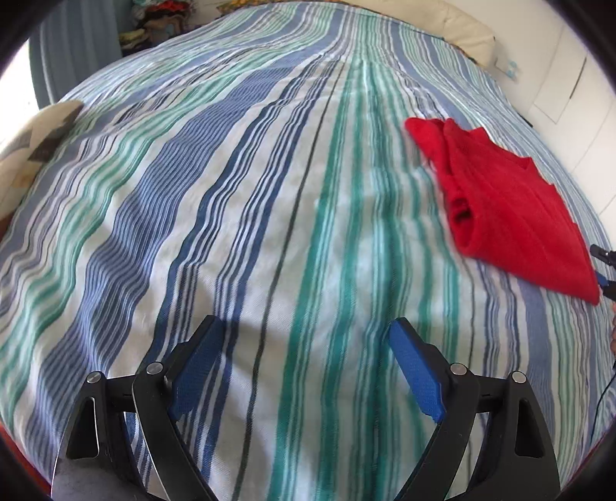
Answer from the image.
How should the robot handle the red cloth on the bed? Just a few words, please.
Pinch a raised fold gently
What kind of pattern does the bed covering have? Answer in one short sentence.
It has blue, green and white stripes of varying widths.
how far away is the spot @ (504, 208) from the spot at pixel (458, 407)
8.6 inches
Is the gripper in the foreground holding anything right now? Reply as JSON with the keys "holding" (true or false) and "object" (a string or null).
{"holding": false, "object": null}
